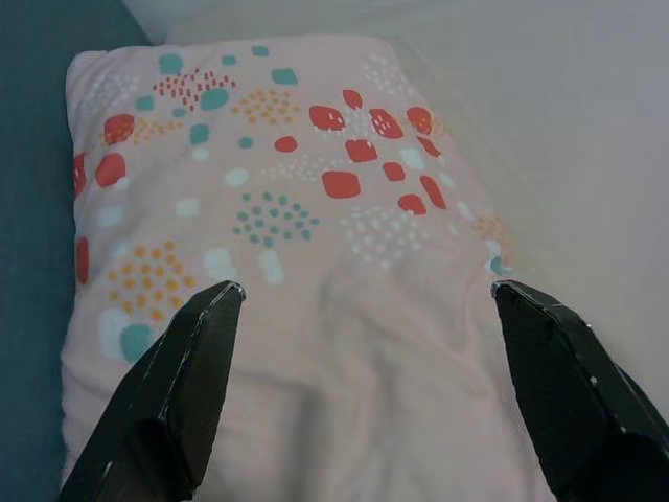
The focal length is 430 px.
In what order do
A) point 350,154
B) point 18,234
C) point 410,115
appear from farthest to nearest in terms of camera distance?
point 410,115, point 350,154, point 18,234

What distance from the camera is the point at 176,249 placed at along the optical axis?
0.993 feet

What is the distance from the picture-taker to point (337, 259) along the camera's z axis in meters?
0.311

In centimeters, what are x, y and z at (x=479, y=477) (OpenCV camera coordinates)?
(8.0, 13.2, 25.1)

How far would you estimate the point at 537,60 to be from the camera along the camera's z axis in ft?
1.713

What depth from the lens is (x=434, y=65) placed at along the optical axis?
564 mm

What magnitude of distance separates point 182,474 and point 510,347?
7.5 centimetres

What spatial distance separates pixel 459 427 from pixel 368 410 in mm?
56

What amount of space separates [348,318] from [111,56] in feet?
1.202

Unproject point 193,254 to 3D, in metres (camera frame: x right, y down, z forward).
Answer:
(-0.103, 0.003, 0.302)

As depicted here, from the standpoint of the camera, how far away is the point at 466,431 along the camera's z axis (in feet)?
0.859

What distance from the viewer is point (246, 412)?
0.858 feet

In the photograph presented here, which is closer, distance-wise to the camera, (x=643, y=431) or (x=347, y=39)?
(x=643, y=431)

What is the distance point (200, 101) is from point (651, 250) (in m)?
0.426

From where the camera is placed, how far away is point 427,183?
37.0 cm

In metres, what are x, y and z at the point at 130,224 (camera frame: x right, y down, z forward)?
(-0.154, -0.019, 0.314)

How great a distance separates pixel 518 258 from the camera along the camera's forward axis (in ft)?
1.343

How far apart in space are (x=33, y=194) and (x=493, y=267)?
1.188ft

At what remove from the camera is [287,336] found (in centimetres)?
28.5

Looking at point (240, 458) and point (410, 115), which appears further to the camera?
point (410, 115)

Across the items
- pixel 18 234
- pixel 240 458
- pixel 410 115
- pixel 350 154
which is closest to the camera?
pixel 240 458

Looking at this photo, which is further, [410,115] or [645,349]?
[410,115]

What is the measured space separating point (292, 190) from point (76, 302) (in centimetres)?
17.2
